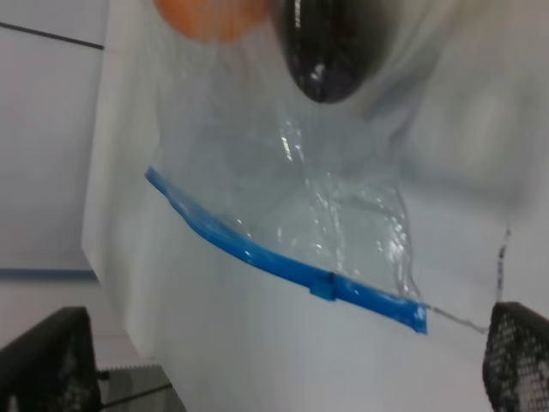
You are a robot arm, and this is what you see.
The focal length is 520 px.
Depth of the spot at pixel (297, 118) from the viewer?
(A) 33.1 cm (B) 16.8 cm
A
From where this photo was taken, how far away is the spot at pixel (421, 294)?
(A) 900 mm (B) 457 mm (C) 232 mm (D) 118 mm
C
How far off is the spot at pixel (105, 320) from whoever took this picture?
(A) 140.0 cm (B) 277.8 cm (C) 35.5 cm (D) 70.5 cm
A
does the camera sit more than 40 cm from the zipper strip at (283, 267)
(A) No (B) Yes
A
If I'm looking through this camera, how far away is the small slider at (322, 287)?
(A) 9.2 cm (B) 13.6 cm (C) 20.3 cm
C
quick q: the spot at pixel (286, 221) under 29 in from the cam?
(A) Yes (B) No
A
